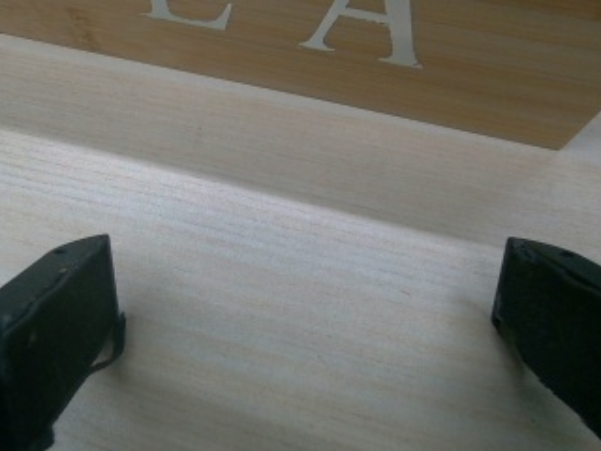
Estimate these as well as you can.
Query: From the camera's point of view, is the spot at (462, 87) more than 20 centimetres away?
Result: No
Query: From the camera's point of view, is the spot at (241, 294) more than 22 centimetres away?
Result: No
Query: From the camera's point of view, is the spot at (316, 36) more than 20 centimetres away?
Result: No
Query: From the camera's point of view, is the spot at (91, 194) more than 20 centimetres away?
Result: No
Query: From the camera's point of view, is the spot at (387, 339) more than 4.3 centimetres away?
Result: Yes
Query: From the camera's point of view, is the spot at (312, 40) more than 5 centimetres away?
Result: Yes
